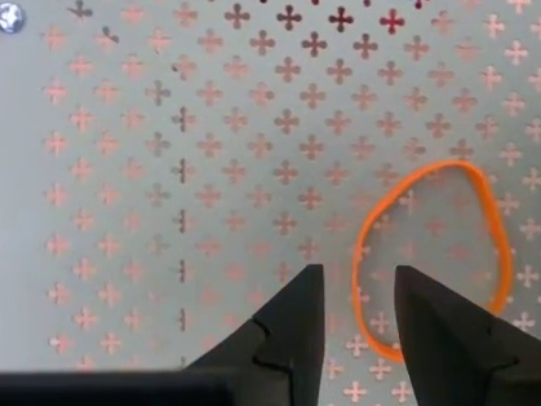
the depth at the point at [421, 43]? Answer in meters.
Along the camera's viewing axis, the point at [421, 43] is 0.13 meters out.
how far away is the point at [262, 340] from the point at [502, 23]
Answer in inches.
The Euclidean distance from the point at [502, 23] to the point at [262, 340] measures 5 inches.
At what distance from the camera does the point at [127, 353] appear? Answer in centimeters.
Measured from the camera, the point at [127, 353] is 14 centimeters away.
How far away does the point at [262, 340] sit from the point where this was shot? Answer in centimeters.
The point at [262, 340] appears at a camera distance of 7 centimeters.
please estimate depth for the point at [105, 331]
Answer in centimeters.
Measured from the camera, the point at [105, 331] is 14 centimeters away.
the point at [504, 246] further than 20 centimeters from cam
no
